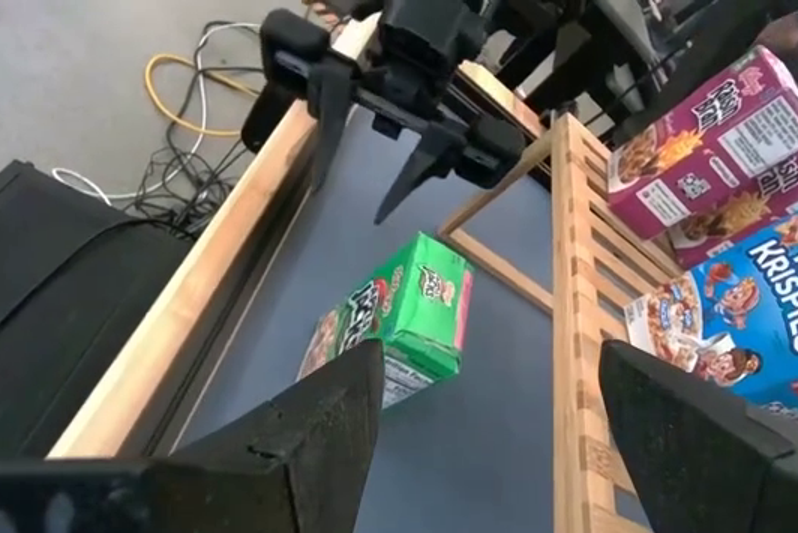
If you counted objects on each side of the photo's vertical midline, which side's count, right or left, would leave out the blue cereal box at [797, 310]?
Answer:
left
To reach the blue cereal box at [797, 310] from the image centre, should the gripper move towards or away from the image's right edge?
Answer:
towards
